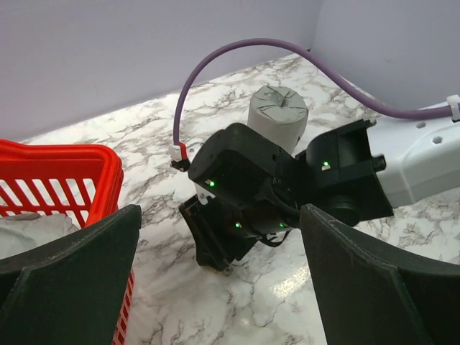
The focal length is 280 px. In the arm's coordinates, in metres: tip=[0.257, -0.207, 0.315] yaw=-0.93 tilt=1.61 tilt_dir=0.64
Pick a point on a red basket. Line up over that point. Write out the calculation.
Red basket: at (45, 180)
Going straight down, the gripper lands at: (217, 340)
Gap right in the picture ~ -0.168 m
Gap up in the picture ~ 0.092 m
Picture right, in the arm's axes = (cos(yaw), sin(yaw)) = (cos(-0.93), sin(-0.93)) = (0.598, -0.802)
Picture up, in the arm's axes = (-sin(yaw), cos(yaw)) = (0.802, 0.598)
Move = gap right * picture right + gap up * picture up = -0.168 * (0.598, -0.802) + 0.092 * (0.802, 0.598) = (-0.027, 0.190) m
New position = tip + move = (0.257, -0.207) + (-0.027, 0.190) = (0.230, -0.017) m
Length of the move = sqrt((-0.027)**2 + 0.190**2) = 0.192 m
Lined up before the move (within 0.02 m)? 0.192 >= 0.02, so no
